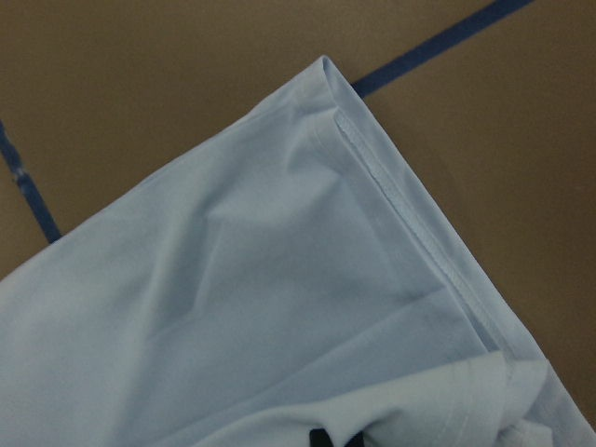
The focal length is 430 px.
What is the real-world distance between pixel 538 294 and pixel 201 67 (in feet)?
0.733

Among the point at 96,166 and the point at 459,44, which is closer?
the point at 459,44

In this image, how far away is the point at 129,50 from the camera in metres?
0.252

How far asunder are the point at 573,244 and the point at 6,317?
0.332m

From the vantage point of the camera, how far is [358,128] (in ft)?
0.761

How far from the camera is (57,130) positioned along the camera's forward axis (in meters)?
0.261

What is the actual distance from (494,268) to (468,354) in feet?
0.157

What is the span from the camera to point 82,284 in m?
0.260

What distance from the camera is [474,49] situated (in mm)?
228

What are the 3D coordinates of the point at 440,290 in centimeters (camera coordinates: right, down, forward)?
(7.6, 3.7, 23.2)

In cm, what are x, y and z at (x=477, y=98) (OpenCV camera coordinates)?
(9.5, -6.6, 22.9)

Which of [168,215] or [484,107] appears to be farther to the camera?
[168,215]

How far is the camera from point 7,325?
268 mm

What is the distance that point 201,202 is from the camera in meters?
0.247

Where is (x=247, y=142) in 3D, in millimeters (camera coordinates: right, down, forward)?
(-29, -44, 239)

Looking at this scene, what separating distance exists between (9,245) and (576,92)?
1.108 ft

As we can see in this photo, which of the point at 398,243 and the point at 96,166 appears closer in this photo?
the point at 398,243

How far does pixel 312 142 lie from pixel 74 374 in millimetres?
202

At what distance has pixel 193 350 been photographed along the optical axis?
0.252 metres

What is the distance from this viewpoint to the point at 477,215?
0.231 metres

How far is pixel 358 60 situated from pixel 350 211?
83 millimetres
